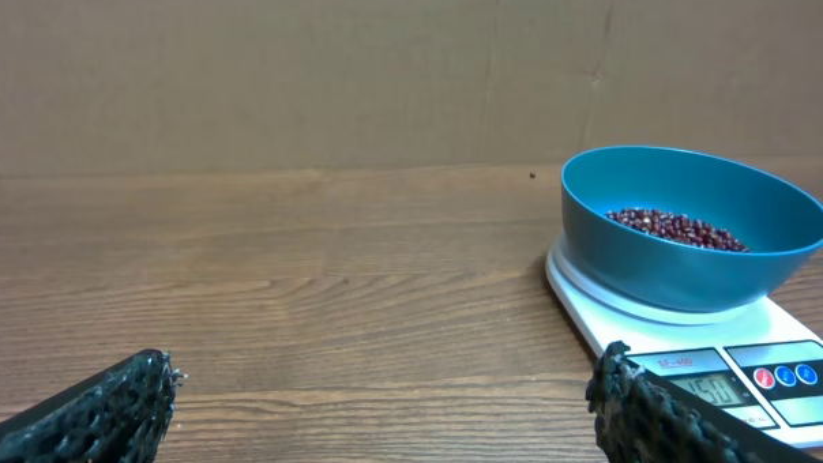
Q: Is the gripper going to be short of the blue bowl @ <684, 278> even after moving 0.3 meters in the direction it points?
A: no
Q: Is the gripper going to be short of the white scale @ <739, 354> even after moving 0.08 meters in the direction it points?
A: yes
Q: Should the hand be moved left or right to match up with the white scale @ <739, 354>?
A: right
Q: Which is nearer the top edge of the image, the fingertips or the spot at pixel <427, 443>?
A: the fingertips
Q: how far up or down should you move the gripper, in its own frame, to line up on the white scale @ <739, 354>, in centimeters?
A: 13.8 centimeters down
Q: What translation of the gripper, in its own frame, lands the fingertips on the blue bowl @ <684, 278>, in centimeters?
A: 18.5 centimeters right, 8.1 centimeters down, 15.9 centimeters forward
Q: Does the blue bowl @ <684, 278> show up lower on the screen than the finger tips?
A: no
